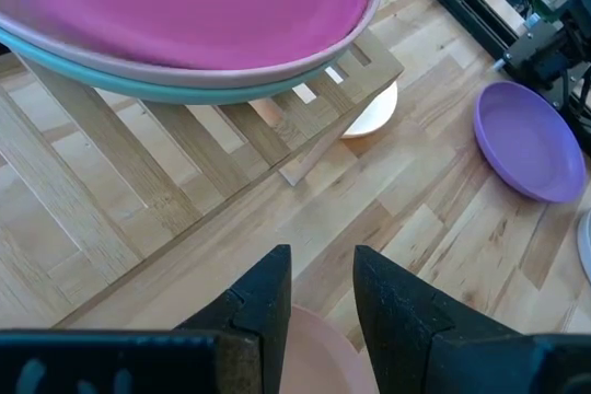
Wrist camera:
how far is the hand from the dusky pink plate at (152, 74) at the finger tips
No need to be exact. 9 centimeters
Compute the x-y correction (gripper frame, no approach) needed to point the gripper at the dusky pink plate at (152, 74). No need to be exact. 6 centimeters to the left, 5 centimeters up
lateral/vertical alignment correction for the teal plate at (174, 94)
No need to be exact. 6 centimeters to the left, 5 centimeters up
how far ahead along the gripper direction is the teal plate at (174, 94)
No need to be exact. 4 centimeters
